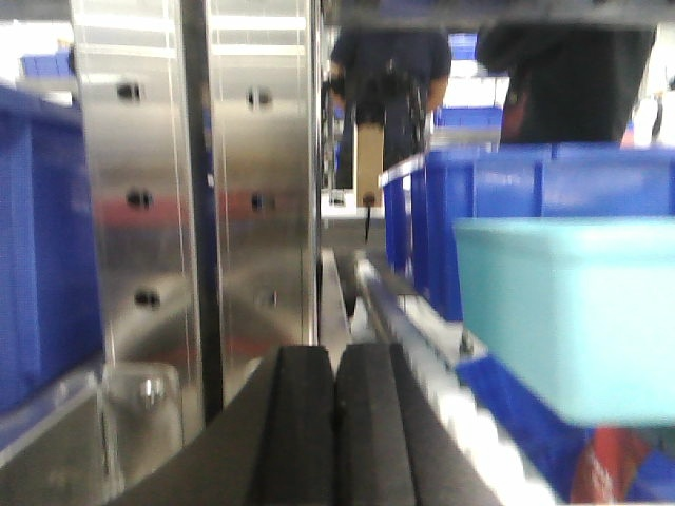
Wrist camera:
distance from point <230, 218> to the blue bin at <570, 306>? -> My estimate is 0.186 m.
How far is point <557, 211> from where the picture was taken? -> It's about 0.496 m away.
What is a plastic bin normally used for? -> It is normally used for holding, sorting or carrying items.
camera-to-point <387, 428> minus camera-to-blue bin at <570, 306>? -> My estimate is -0.200 m.
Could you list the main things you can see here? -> Plastic bins, metal posts, dark gripper, people in background
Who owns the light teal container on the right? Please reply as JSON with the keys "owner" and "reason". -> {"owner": null, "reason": "The photo can't show who owns it."}
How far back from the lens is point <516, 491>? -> It's 0.279 m away.
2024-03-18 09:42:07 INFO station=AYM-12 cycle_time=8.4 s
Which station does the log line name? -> AYM-12
